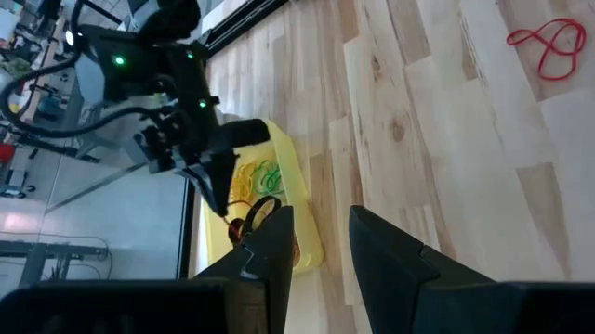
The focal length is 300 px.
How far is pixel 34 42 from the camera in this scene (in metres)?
3.137

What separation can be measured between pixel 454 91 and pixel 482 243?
0.636 ft

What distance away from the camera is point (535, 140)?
1.049ft

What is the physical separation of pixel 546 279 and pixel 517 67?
237 millimetres

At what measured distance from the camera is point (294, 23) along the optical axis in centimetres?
64.0

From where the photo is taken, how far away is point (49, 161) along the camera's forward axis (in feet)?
14.147

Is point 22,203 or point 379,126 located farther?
point 22,203

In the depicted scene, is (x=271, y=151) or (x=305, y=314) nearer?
(x=305, y=314)

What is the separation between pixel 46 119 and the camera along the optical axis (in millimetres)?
3091

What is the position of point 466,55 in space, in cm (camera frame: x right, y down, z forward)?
(21.9, -15.1, 39.2)

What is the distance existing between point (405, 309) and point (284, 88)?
0.570m

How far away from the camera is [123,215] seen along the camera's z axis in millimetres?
2912

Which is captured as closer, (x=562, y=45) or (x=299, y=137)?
(x=562, y=45)

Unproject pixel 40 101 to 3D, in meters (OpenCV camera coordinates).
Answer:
(-2.665, -0.702, 3.060)

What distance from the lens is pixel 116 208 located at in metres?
3.036

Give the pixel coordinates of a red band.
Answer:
(549, 46)

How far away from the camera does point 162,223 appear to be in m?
2.452

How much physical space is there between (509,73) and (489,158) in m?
0.107
